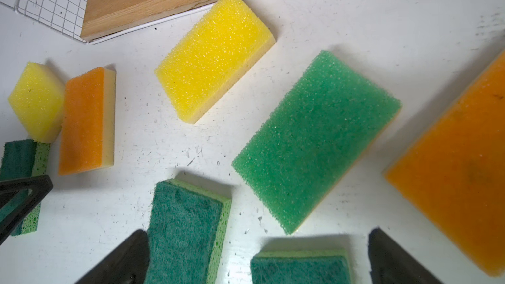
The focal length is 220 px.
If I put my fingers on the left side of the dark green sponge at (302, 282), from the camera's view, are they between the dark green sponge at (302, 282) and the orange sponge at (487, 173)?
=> No.
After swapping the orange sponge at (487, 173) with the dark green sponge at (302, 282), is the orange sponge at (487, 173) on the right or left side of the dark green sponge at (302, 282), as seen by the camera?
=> Left.
